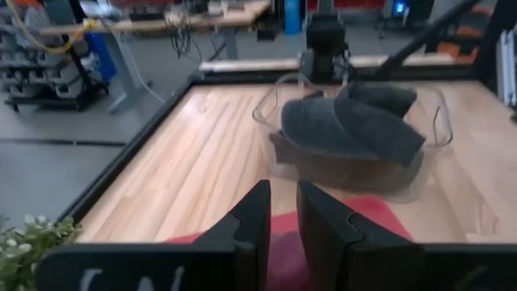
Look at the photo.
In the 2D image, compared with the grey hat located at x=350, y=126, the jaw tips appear lower.
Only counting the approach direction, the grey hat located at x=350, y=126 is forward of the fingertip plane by 22.9 cm.
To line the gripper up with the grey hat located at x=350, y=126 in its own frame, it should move 10.5 cm right and 3.3 cm down.
